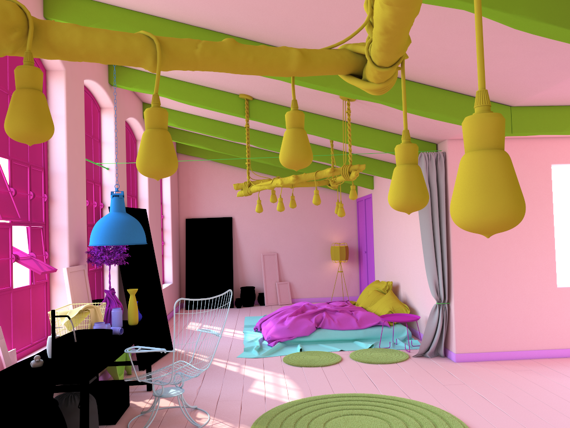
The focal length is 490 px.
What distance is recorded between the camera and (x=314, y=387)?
18.4 feet

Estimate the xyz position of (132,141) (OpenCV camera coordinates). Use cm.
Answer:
(-270, -139, 877)

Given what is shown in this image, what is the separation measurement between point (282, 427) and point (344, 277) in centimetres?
829

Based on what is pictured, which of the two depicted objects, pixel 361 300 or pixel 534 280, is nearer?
pixel 534 280

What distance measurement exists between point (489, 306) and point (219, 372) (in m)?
3.64

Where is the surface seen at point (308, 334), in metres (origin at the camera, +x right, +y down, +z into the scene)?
(0.36, 1.79, 7.75)

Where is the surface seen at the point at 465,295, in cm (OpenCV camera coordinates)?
(237, 99, 649)

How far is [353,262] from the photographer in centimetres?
1250

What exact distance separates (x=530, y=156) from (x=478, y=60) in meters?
6.63

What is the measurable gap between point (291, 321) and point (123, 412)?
133 inches

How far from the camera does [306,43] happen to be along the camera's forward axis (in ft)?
14.8

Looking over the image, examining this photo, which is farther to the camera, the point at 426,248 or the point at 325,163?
the point at 325,163

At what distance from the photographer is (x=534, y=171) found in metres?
6.60

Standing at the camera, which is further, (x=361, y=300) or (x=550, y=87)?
(x=361, y=300)

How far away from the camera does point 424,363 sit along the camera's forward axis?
6.48m

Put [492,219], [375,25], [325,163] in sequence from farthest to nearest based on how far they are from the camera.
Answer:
[325,163]
[375,25]
[492,219]

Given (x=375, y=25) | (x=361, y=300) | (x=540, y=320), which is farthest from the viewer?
(x=361, y=300)

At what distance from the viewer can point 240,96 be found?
263 inches

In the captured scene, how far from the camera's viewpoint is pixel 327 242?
12.5 m

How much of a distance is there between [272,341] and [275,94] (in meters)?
3.80

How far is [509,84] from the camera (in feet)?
14.4

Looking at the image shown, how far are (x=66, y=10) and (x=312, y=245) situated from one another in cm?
868

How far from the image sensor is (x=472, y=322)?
649cm
